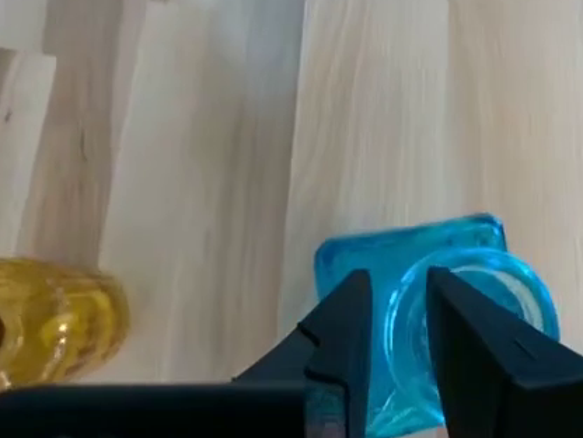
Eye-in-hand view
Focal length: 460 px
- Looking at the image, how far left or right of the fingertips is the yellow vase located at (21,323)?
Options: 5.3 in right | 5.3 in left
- 5.3 in left
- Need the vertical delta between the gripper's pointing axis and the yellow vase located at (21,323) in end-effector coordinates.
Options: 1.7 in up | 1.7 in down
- 1.7 in down
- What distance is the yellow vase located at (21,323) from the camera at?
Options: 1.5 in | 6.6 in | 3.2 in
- 6.6 in
